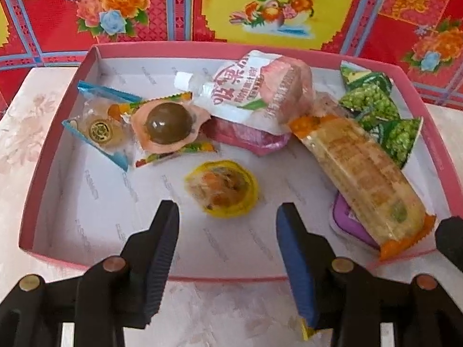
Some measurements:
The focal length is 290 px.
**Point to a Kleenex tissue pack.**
I can't see the Kleenex tissue pack here.

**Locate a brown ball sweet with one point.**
[166, 123]

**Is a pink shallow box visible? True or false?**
True.

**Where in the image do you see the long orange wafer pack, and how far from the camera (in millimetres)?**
[365, 171], 155 mm

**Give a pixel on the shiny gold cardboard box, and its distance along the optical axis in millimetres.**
I can't tell, because I don't see any shiny gold cardboard box.

